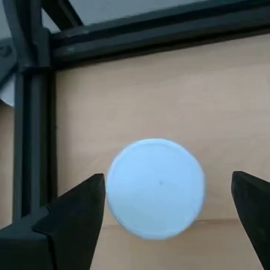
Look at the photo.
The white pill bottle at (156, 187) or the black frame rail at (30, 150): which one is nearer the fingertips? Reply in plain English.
From the fingertips, the nearer of the white pill bottle at (156, 187) and the black frame rail at (30, 150) is the white pill bottle.
